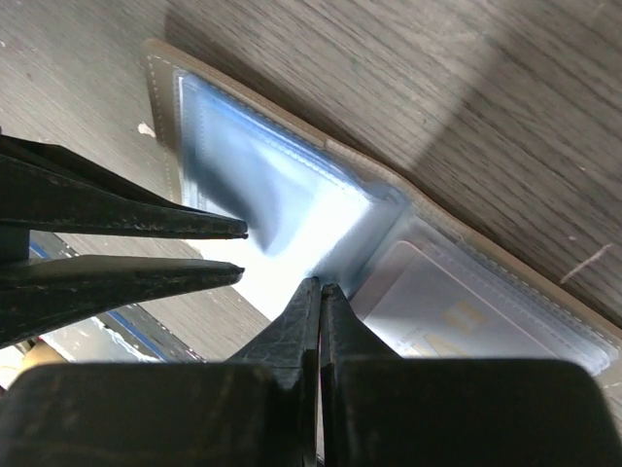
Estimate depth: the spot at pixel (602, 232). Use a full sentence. Seen from the camera, the spot at pixel (602, 232) lies at a depth of 8.8 cm.
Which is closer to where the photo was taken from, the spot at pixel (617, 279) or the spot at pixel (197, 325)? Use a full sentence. In this photo, of the spot at pixel (617, 279) and the spot at pixel (197, 325), the one closer to the camera is the spot at pixel (617, 279).
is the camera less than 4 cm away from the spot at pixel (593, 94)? Nope.
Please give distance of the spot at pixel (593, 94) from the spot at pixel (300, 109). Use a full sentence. The distance of the spot at pixel (593, 94) from the spot at pixel (300, 109) is about 6.8 cm.
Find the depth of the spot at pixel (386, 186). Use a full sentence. Looking through the camera, the spot at pixel (386, 186) is about 11.0 cm away.
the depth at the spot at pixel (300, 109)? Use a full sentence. The spot at pixel (300, 109) appears at a camera distance of 11.5 cm.
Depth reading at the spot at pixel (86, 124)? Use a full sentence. By my estimate, the spot at pixel (86, 124) is 18.9 cm from the camera.
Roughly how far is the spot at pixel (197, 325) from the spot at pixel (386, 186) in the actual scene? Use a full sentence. The spot at pixel (197, 325) and the spot at pixel (386, 186) are 20.1 cm apart.
